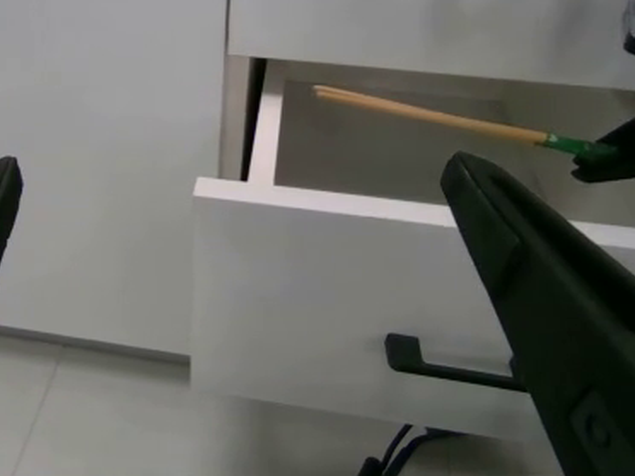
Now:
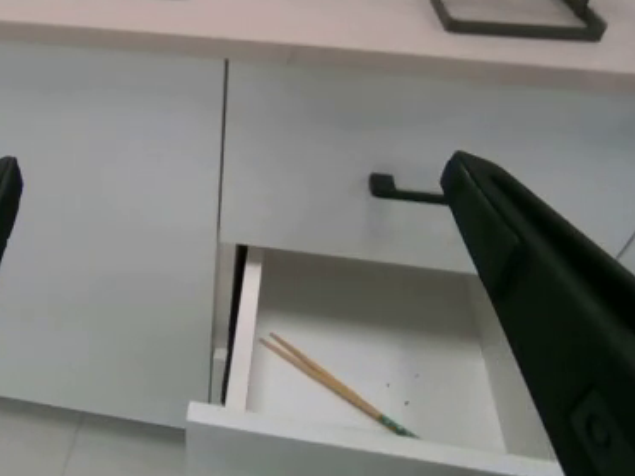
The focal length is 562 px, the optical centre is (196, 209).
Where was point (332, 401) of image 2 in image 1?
hidden
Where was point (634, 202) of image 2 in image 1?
out of view
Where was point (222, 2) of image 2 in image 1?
out of view
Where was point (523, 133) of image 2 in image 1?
out of view
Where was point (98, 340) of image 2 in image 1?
[77, 228]
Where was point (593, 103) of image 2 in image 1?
out of view
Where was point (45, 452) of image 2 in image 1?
[19, 390]
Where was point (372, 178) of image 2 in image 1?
out of view
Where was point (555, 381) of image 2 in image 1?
on the gripper
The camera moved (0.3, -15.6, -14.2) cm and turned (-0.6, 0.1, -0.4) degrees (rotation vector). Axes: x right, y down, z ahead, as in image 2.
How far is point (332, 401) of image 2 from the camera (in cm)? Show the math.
Match in image 1: hidden, so can't triangulate
Depth: about 63.1 cm
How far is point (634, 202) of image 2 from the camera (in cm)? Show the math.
Match in image 1: out of view, so can't triangulate
Depth: about 46.3 cm
